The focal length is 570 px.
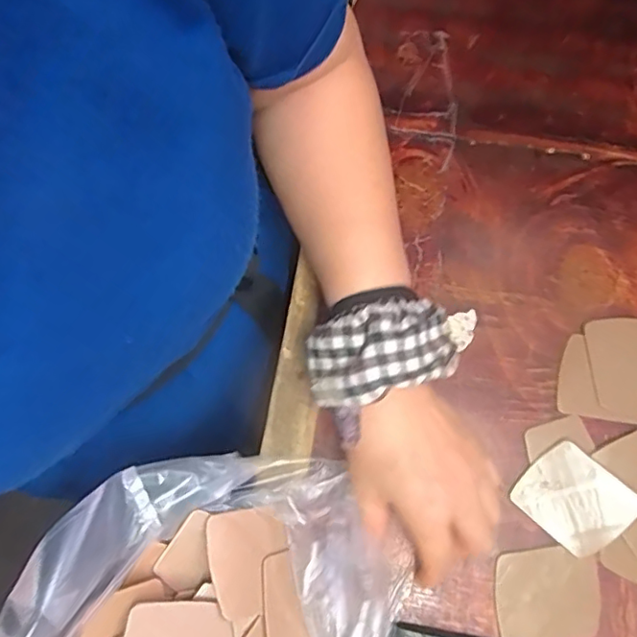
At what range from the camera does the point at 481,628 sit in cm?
36.4

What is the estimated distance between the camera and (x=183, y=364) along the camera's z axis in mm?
364

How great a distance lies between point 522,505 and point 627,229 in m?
0.221

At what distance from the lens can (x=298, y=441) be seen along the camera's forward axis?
371 mm

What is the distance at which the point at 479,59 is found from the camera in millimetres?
457

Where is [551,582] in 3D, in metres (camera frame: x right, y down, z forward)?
(0.154, 0.175, 0.369)

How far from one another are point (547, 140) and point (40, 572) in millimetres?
443

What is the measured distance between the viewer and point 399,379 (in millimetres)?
303

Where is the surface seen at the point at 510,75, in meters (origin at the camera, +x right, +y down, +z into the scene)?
(0.156, -0.197, 0.453)

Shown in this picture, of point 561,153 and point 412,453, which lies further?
point 561,153

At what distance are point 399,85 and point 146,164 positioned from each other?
30.6 centimetres

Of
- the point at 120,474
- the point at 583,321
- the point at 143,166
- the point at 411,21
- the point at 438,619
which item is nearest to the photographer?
the point at 143,166

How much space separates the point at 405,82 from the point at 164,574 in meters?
0.390

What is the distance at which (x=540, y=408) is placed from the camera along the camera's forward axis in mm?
394

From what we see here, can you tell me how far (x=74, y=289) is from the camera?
212mm

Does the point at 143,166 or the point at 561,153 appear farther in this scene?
the point at 561,153

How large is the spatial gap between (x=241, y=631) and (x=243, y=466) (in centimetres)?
9.0

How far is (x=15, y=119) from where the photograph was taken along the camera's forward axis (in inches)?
7.02

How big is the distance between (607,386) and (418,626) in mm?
207

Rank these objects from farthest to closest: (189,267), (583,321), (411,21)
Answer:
(411,21) > (583,321) > (189,267)

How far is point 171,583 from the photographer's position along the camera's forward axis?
0.327 meters

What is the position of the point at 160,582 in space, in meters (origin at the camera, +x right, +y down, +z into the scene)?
(-0.088, 0.149, 0.323)
